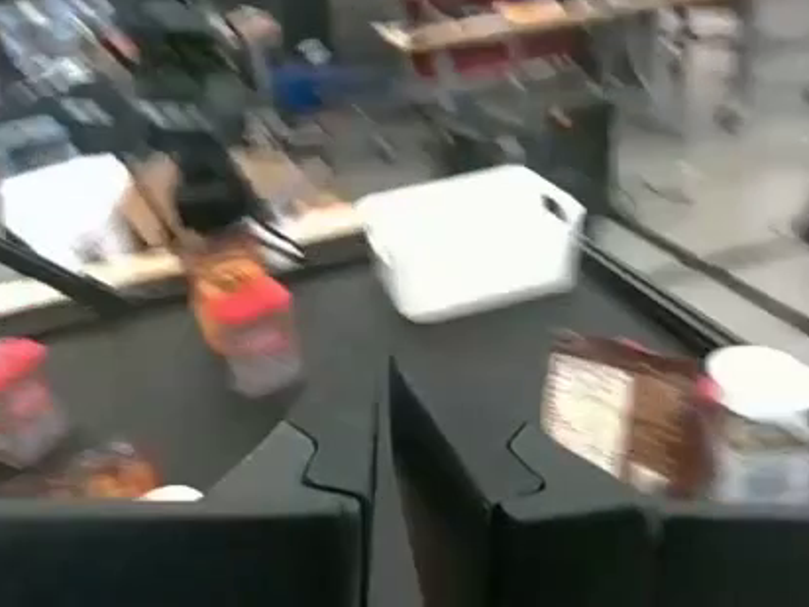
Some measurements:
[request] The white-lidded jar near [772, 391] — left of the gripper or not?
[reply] no
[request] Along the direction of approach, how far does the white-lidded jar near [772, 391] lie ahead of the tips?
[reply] 175 millimeters
